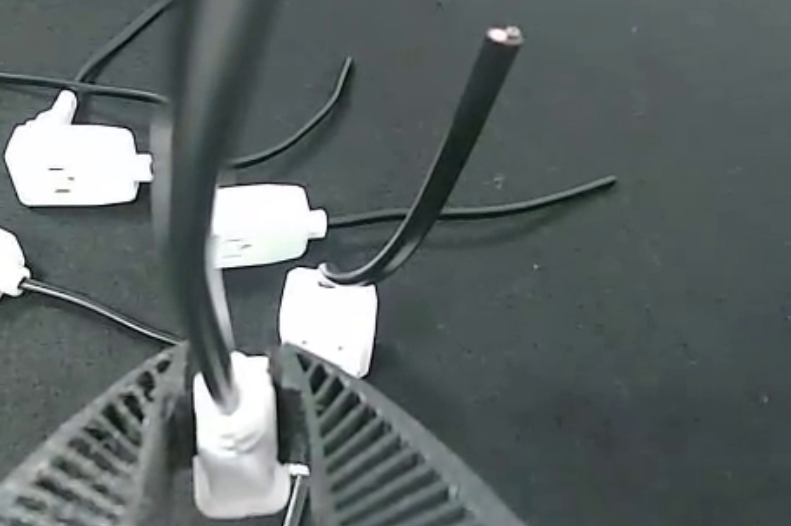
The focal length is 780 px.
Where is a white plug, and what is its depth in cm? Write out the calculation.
Location: (233, 455)
Edge pixels: (197, 435), (277, 435)
Size in pixels = 277 - 197 = 80 px
True size ≈ 1.3 cm
Distance from the camera = focal length · true size / size in pixels = 780 · 1.3 / 80 = 12.7 cm
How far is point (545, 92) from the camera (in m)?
0.343
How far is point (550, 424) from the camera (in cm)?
26.2
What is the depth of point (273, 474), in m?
0.129
